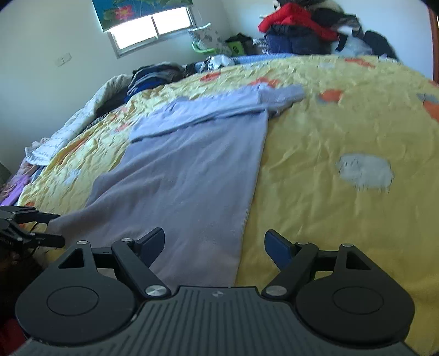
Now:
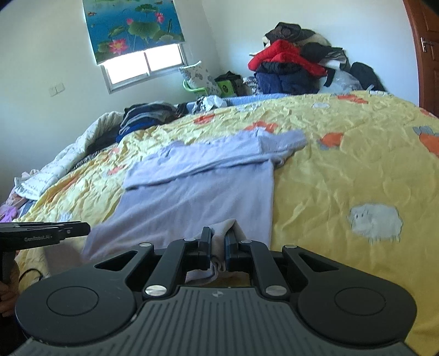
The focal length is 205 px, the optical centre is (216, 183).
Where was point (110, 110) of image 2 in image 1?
[119, 73]
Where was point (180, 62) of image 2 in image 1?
[188, 24]
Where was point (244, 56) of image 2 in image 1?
[254, 18]
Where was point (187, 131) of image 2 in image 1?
[192, 88]
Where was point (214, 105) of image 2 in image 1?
[221, 63]
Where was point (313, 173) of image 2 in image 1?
[308, 123]
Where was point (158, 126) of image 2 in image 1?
[165, 85]
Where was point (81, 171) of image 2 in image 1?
[90, 132]
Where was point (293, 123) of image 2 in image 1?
[295, 79]
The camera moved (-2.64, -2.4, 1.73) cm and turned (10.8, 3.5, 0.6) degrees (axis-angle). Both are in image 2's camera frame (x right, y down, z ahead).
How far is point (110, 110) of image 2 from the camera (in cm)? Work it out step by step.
Match in image 1: (119, 73)
Lens distortion: too large to triangulate
Depth by eye ≈ 198.8 cm
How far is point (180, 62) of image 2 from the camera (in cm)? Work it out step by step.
Match in image 1: (188, 24)
Lens distortion: too large to triangulate
Depth by eye ≈ 238.4 cm
